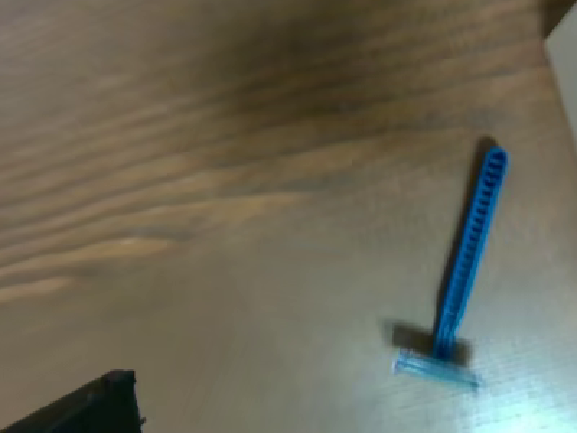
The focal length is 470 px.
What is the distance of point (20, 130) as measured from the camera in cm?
27.4

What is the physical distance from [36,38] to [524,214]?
0.270m

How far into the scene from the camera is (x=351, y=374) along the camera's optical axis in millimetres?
233

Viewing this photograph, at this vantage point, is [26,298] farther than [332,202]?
Yes

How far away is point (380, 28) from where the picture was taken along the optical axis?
229 mm

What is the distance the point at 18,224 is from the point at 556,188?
0.923ft

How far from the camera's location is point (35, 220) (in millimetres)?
272

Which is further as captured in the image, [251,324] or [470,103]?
[251,324]

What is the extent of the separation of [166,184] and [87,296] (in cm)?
7.5

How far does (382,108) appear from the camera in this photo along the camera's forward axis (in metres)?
0.229

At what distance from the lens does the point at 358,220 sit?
23.2cm

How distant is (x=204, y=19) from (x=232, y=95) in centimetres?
4.2

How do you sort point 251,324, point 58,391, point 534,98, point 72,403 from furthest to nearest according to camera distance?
point 58,391
point 251,324
point 534,98
point 72,403

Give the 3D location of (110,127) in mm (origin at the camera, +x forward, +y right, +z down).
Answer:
(262, -92, -47)

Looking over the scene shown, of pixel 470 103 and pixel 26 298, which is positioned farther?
pixel 26 298

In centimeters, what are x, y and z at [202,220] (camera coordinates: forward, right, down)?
(25.1, -4.3, 0.2)

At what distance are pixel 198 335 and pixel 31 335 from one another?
0.312 feet

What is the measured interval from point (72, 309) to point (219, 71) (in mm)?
149

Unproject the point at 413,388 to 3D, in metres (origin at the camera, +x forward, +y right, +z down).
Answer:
(0.226, 0.062, 0.086)

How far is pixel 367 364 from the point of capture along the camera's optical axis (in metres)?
0.231

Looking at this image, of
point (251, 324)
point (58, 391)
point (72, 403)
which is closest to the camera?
point (72, 403)

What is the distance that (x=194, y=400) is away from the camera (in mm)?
252

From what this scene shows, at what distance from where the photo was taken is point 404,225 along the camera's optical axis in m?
0.226
